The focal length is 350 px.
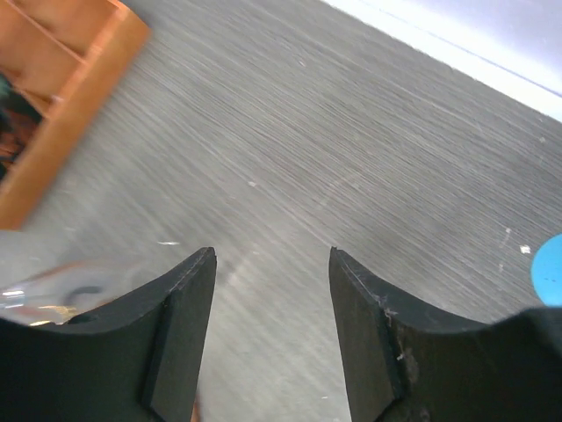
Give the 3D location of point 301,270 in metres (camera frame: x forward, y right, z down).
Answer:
(0.347, 0.025, 0.055)

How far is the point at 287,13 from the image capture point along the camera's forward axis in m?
0.398

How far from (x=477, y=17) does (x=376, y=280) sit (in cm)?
30.9

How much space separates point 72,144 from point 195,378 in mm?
468

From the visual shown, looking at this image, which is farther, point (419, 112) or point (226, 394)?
point (226, 394)

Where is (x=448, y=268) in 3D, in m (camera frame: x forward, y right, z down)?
(0.304, 0.152, 0.047)

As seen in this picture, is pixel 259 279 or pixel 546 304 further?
pixel 259 279

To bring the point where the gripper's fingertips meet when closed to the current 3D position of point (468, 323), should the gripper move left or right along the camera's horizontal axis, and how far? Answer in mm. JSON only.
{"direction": "right", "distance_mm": 43}

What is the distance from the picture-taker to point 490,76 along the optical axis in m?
0.316

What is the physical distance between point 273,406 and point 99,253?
0.918 feet

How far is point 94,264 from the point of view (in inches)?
17.14

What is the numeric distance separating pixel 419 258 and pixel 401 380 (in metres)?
0.268

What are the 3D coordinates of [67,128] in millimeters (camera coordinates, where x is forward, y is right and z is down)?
(456, -279, -115)

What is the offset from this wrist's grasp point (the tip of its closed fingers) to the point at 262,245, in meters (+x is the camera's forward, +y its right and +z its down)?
(0.215, -0.013, 0.015)

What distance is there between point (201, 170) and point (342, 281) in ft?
1.021

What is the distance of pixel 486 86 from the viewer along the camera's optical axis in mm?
316

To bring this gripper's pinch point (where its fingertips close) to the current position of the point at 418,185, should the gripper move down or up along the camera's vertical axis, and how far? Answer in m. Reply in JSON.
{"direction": "up", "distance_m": 0.045}

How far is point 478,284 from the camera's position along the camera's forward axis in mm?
294

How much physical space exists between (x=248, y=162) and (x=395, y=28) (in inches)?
8.15

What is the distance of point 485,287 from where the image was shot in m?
0.292

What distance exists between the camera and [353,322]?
0.341 feet

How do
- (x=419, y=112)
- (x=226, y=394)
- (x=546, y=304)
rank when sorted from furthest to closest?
1. (x=226, y=394)
2. (x=419, y=112)
3. (x=546, y=304)

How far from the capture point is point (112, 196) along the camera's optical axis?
442mm

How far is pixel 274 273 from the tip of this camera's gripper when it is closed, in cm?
21.1

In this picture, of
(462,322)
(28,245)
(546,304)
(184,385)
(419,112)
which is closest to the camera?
(462,322)

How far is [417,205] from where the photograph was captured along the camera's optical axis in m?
0.320
